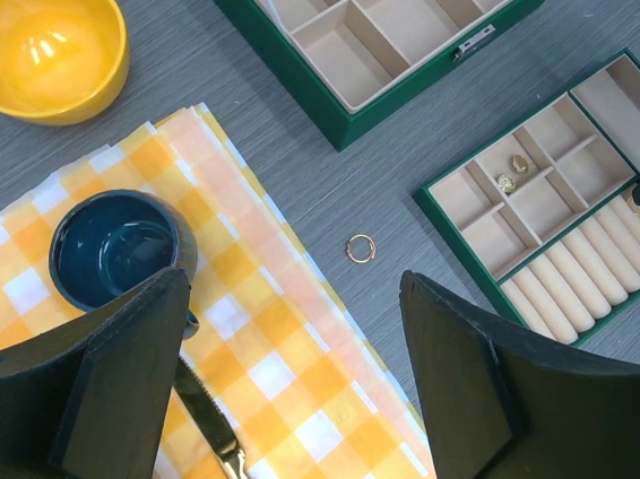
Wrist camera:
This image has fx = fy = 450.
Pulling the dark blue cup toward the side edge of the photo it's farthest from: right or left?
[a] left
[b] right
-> [b]
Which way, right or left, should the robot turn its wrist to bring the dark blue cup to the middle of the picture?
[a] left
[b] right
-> [a]
